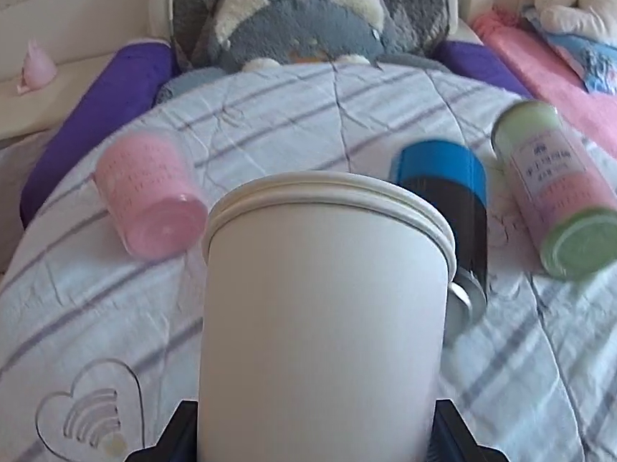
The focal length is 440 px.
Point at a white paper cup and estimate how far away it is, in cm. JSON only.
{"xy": [316, 383], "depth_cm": 9.2}
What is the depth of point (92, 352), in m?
0.222
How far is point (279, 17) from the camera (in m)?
0.782
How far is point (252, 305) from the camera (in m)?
0.099
